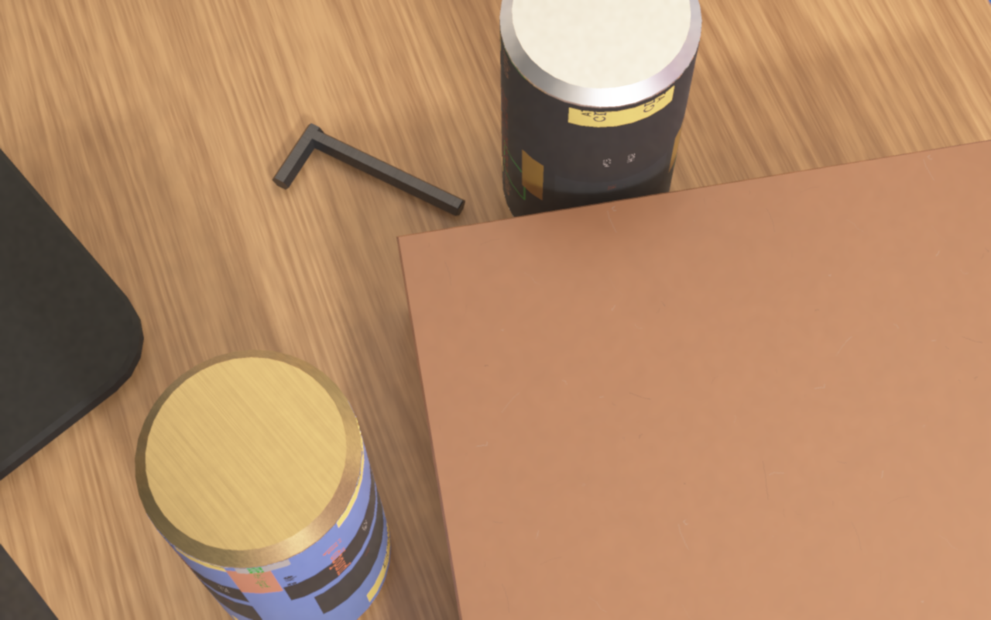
[INFO] measured depth of the point at [814, 540]: 49.0 centimeters
[INFO] measured depth of the can at [265, 488]: 43.8 centimeters
[INFO] measured depth of the hex key at [364, 164]: 60.9 centimeters
[INFO] measured depth of the point at [721, 537]: 49.1 centimeters
[INFO] measured depth of the point at [429, 204]: 60.9 centimeters
[INFO] measured depth of the point at [368, 450]: 57.0 centimeters
[INFO] the point at [431, 261] camera depth: 52.9 centimeters
[INFO] the point at [609, 114] camera range: 49.5 centimeters
